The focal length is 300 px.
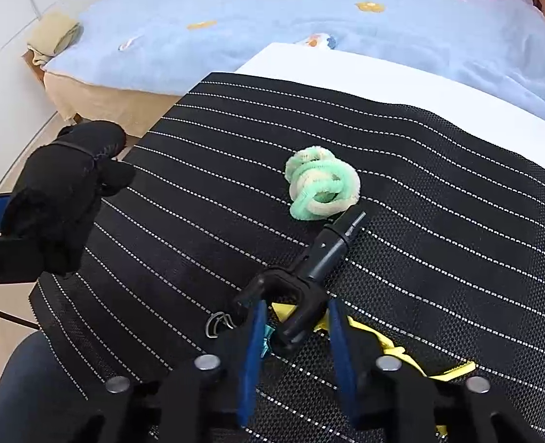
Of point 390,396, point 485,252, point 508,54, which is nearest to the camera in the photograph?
point 390,396

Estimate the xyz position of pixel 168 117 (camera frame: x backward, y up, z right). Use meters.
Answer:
(-0.271, 0.103, -0.104)

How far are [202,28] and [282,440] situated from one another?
68.0 cm

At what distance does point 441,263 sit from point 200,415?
0.139 meters

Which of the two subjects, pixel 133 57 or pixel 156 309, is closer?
pixel 156 309

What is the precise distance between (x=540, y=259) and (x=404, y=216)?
95mm

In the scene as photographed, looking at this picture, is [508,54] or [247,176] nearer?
[247,176]

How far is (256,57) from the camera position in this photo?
0.301m

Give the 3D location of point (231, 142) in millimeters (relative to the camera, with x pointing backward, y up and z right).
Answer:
(-226, 62, -32)

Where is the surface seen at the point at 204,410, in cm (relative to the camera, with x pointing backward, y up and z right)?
(-6.1, -4.6, -1.8)

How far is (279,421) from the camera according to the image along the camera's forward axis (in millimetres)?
120

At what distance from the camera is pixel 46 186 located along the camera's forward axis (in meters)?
0.071

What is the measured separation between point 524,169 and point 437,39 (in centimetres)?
34.8

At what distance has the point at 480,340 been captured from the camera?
0.116 metres

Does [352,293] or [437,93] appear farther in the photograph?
[437,93]

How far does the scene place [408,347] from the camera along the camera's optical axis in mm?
125

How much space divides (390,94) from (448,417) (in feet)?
0.772

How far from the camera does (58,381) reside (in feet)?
0.493

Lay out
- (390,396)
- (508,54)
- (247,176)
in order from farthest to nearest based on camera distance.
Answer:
(508,54), (247,176), (390,396)

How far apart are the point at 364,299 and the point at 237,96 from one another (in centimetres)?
21.0

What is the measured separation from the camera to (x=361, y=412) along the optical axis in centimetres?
6.1

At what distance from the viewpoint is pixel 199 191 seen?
0.676 ft

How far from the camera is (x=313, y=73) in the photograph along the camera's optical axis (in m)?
0.258
